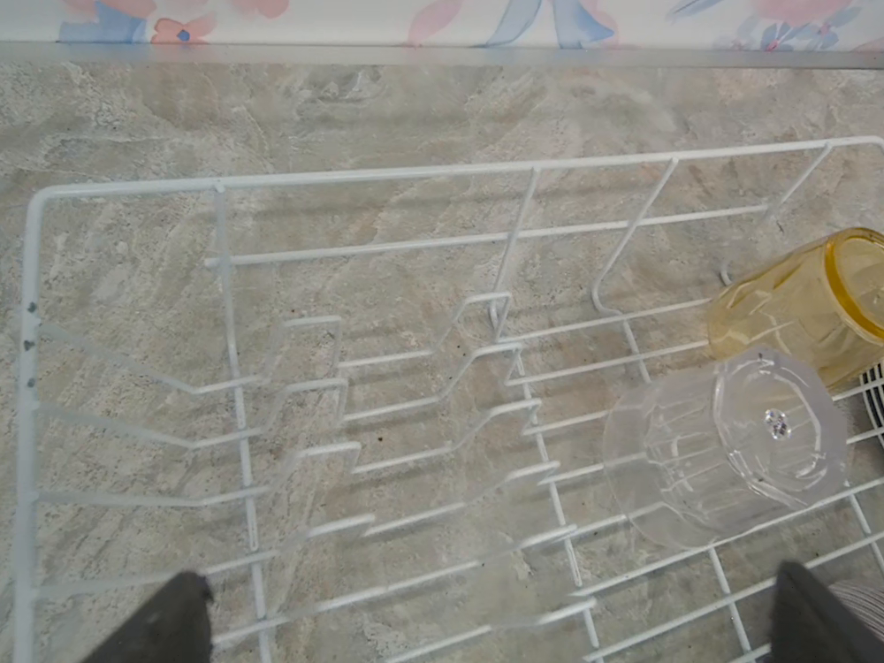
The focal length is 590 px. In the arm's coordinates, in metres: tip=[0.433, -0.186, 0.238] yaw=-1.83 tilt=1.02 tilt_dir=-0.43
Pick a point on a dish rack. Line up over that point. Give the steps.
Dish rack: at (325, 367)
Going straight down, the gripper lands at: (350, 625)
Offset right in the picture ~ -0.026 m
Offset up in the picture ~ 0.116 m
Picture right, in the arm's axes = (cos(yaw), sin(yaw)) = (cos(-1.83), sin(-1.83)) = (-0.256, -0.967)
Picture up, in the arm's axes = (-sin(yaw), cos(yaw)) = (0.967, -0.256)
Move = offset right * picture right + offset up * picture up = -0.026 * (-0.256, -0.967) + 0.116 * (0.967, -0.256) = (0.119, -0.005) m
Goal = tip + move = (0.433, -0.186) + (0.119, -0.005) = (0.552, -0.191) m
Distance to move = sqrt(0.119**2 + (-0.005)**2) = 0.119 m
Already lined up (within 0.02 m)? 0.119 >= 0.02, so no
